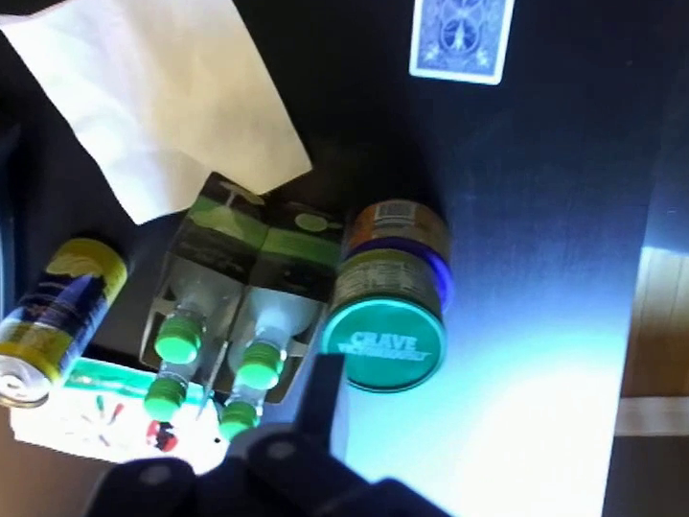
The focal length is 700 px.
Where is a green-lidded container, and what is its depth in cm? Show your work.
Location: (383, 327)
Opposite edges: (384, 249), (384, 391)
Size in the image = 391 - 249 = 142 px
True size ≈ 9.8 cm
Distance from the camera = focal length * true size / size in the image = 700 * 9.8 / 142 = 48.3 cm
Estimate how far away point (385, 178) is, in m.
0.534
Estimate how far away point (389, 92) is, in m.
0.491
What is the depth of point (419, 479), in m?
0.756
